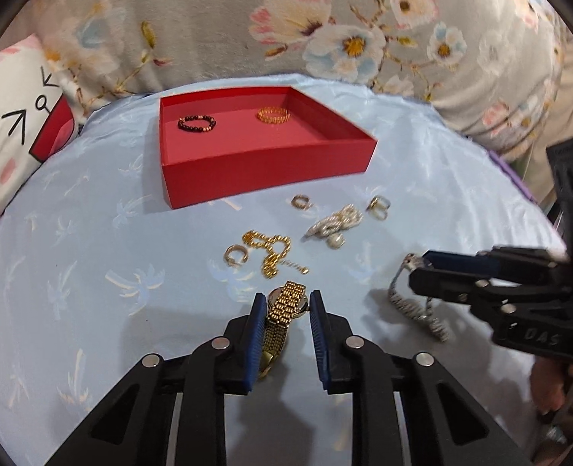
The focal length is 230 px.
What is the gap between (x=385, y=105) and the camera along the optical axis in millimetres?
489

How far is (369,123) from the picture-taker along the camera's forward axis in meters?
0.422

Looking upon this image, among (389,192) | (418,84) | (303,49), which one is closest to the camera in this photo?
(389,192)

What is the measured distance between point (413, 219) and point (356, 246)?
0.319 feet

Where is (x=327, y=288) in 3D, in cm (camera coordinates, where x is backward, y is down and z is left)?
(-16.7, 4.1, -3.0)

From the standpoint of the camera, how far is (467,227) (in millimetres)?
250

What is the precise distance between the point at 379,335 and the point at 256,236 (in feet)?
0.404

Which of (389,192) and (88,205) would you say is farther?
(389,192)

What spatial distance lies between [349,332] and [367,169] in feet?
0.865

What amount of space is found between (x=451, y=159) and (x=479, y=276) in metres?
0.467

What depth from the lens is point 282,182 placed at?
9.45 inches

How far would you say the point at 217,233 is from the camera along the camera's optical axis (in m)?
0.189

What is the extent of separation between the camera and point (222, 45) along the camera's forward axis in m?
0.372

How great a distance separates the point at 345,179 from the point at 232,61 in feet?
1.322

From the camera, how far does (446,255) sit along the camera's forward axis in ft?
0.447

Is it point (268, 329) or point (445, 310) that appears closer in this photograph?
point (268, 329)

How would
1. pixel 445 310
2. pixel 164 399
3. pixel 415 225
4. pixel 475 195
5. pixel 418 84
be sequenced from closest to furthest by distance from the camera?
pixel 164 399 → pixel 445 310 → pixel 415 225 → pixel 475 195 → pixel 418 84

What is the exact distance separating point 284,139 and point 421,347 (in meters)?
0.304

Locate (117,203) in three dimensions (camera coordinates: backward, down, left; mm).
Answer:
(-195, -31, 175)

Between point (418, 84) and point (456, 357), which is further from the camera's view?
point (418, 84)

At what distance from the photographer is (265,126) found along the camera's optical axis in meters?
0.345

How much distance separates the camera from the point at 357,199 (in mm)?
248

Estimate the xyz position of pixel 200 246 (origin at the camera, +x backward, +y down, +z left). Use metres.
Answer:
(-0.177, 0.011, 0.068)
